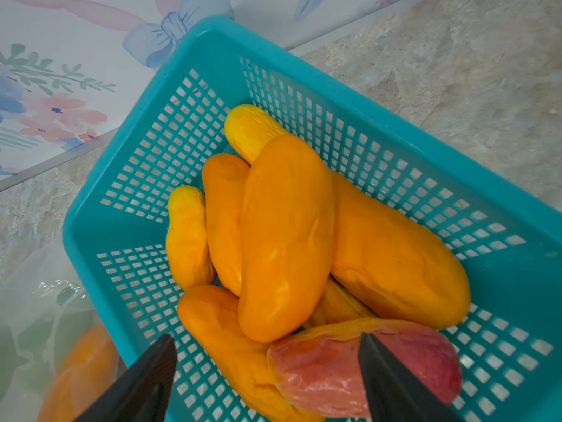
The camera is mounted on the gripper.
Query: How much distance separates the camera from the spot at pixel column 127, row 174?
Result: That's 25.1 centimetres.
Query: How much distance separates the camera from the spot at pixel column 429, row 215?
Result: That's 19.1 centimetres.
Query: How much distance separates the camera from the spot at pixel column 449, row 161?
Result: That's 14.9 centimetres.
Query: How much distance separates the camera from the spot at pixel column 187, row 273?
Result: That's 25.0 centimetres.
